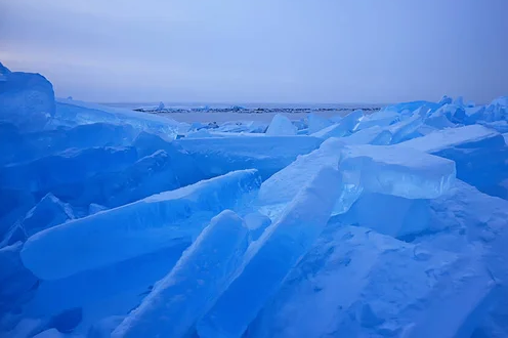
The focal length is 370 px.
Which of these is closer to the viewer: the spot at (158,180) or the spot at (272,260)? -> the spot at (272,260)
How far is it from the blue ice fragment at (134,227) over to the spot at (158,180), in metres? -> 0.38 m
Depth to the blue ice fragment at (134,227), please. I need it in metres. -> 1.70 m
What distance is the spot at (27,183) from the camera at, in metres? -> 1.96 m
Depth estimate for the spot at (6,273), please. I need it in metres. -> 1.70 m
